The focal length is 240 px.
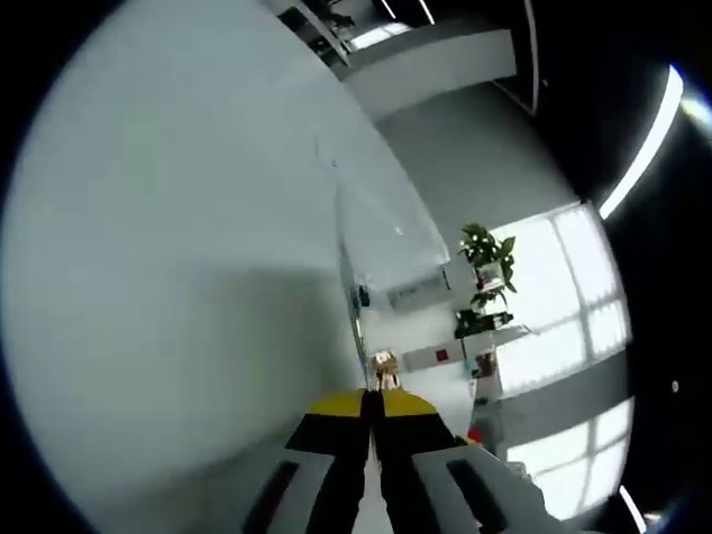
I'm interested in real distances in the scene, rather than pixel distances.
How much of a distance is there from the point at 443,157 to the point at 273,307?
2652mm

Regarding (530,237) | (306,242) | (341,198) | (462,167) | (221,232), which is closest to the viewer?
(221,232)

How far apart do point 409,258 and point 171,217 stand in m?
0.338

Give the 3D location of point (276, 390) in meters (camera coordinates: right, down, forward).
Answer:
(-0.033, 0.050, 0.084)

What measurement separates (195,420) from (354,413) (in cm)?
5.9

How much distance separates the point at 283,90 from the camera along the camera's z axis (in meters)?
0.176

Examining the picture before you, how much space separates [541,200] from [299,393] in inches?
101.43

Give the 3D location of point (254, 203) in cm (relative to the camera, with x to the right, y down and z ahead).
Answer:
(-5.1, -3.2, 11.0)

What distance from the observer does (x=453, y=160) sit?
2.201 metres

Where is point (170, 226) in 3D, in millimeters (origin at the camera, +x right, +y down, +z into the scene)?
(-67, -16, 65)

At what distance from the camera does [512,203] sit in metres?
1.886

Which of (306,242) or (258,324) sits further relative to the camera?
(306,242)

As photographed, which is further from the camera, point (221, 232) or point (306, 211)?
point (306, 211)

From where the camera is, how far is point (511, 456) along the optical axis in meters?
1.467

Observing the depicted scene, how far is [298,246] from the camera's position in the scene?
13.2 centimetres

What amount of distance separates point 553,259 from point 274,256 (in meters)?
2.447

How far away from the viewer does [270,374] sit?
86 millimetres

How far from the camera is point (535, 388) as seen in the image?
1.557 m

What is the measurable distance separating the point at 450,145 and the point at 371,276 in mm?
2636

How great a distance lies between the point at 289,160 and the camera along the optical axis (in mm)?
150

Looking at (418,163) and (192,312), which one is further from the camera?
(418,163)

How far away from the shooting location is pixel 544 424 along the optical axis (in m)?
1.395

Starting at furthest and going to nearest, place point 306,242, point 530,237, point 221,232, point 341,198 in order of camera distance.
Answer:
point 530,237
point 341,198
point 306,242
point 221,232
